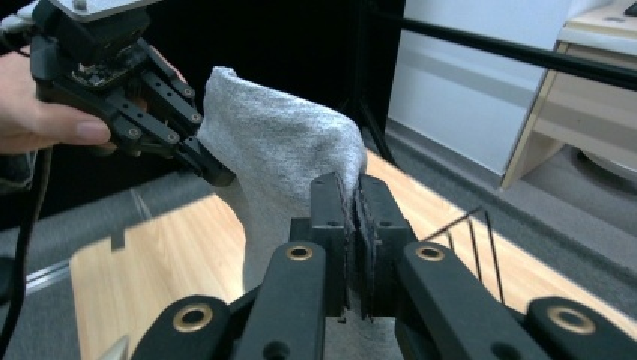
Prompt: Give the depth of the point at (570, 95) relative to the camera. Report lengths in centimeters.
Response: Approx. 117 centimeters

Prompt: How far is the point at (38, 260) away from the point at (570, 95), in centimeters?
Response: Approx. 214 centimeters

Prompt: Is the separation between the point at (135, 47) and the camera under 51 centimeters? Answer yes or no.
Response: Yes

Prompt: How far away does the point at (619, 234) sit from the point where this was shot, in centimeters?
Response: Approx. 128 centimeters

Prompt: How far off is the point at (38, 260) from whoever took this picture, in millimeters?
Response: Approx. 1300 millimeters

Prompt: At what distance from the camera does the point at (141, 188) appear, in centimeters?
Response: Approx. 162 centimeters

